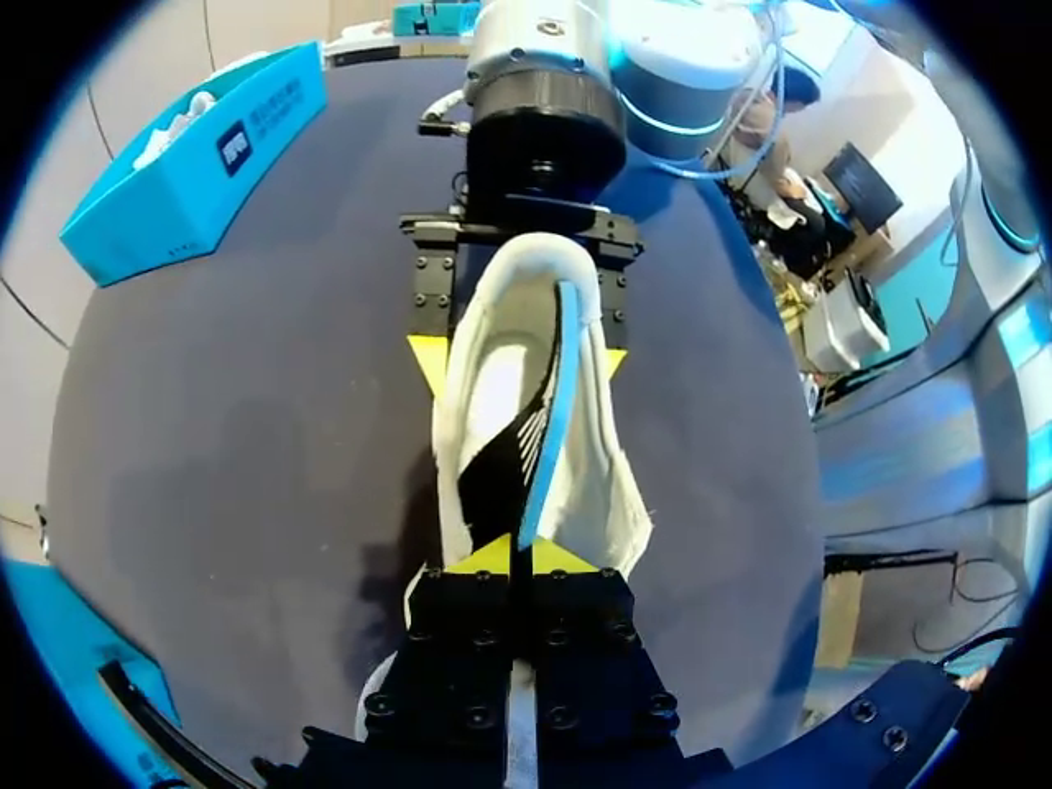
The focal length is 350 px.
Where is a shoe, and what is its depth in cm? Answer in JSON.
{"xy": [531, 461], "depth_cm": 10.8}
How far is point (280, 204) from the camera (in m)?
0.258
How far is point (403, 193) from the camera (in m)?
0.284
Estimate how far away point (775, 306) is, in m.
0.331
